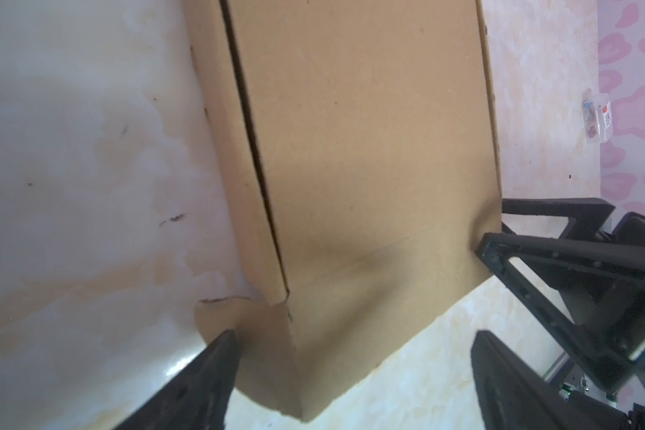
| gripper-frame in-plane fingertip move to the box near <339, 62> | 0.4 cm to the left, then 8.5 cm up |
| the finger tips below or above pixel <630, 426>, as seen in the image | above |
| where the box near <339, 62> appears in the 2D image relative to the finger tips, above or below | above |
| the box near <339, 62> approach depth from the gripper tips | 5.0 cm |
